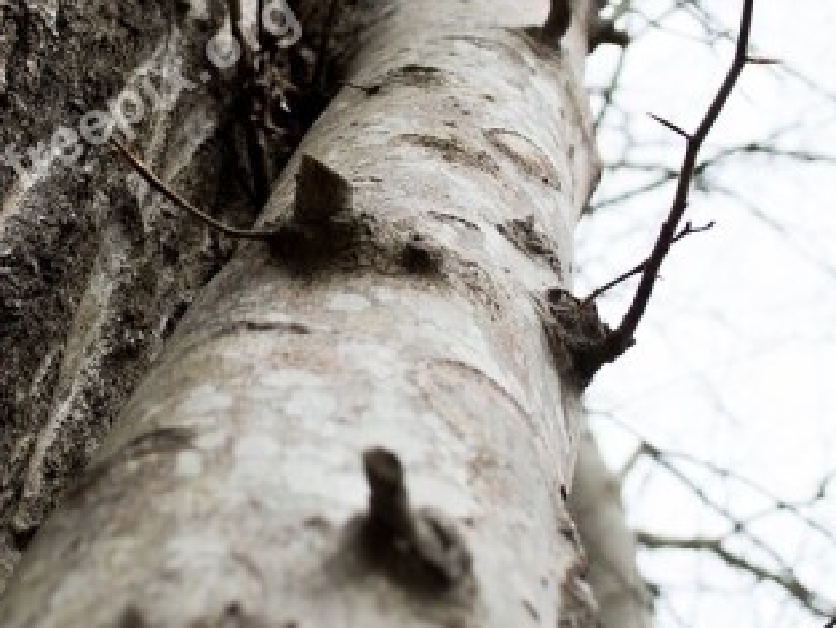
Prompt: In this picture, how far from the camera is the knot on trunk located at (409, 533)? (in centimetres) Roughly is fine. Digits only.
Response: 35

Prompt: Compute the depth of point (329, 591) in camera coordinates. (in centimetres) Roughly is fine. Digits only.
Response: 34

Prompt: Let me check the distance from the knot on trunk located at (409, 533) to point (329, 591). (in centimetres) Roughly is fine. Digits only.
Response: 2

